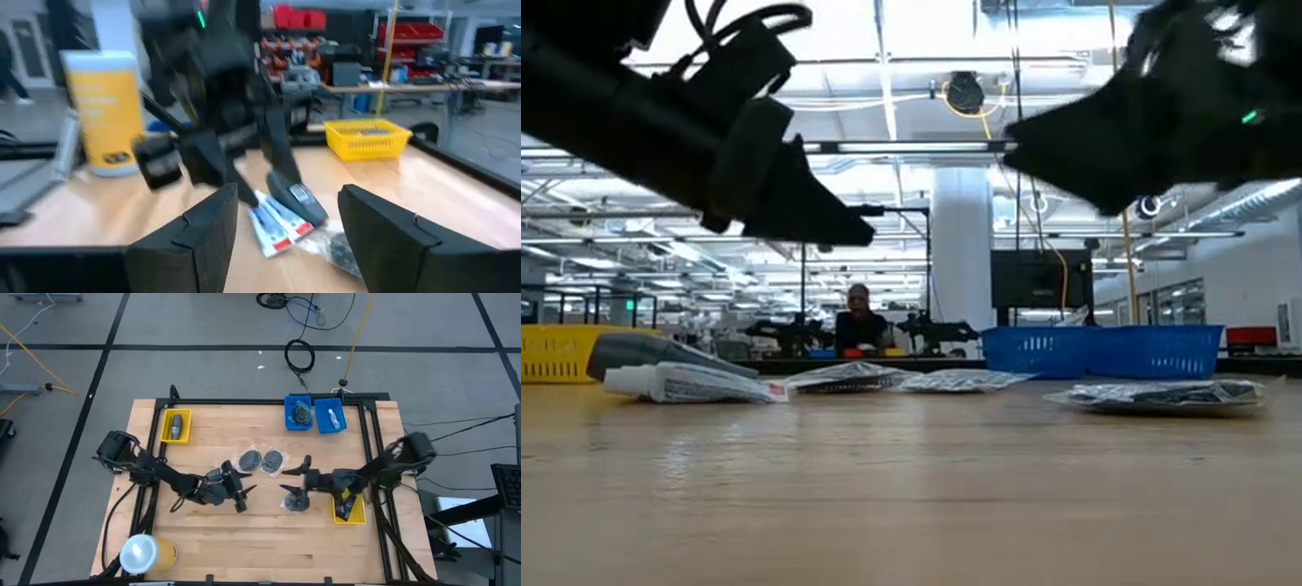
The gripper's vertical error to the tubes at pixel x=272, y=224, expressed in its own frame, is 15.0 centimetres down.
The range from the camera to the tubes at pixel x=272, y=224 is 33.0 centimetres.
